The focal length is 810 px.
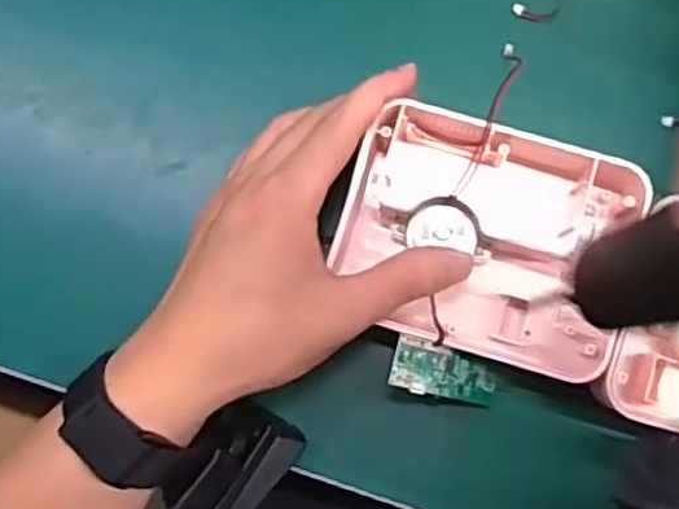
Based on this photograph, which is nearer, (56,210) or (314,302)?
(314,302)

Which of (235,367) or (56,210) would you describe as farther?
(56,210)

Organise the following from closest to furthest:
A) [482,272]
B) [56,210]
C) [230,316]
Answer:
[230,316] → [482,272] → [56,210]

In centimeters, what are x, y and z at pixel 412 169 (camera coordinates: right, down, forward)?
(3.5, -4.1, 38.8)

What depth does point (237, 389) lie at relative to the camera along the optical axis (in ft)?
1.08

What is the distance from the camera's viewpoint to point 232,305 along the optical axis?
0.32 meters

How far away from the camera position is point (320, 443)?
383mm

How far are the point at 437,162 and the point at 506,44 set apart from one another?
0.07 m

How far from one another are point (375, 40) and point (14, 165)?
7.47 inches

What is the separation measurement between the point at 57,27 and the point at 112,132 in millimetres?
62

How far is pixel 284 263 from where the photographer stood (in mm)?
325

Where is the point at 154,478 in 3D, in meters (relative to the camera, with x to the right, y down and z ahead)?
(-0.073, 0.089, 0.335)

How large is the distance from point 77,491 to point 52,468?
1.4 cm

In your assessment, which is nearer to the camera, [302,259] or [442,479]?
[302,259]

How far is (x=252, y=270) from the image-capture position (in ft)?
1.06

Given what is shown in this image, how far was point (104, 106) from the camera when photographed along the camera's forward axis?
1.346ft

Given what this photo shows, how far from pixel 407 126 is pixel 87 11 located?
0.17m

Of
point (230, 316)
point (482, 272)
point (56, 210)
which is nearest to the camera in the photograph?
point (230, 316)

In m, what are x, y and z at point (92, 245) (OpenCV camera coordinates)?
(-0.121, -0.005, 0.411)

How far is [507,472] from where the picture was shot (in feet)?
1.26

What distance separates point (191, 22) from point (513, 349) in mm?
226

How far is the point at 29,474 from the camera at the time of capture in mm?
339

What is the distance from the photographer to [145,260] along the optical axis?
0.41m
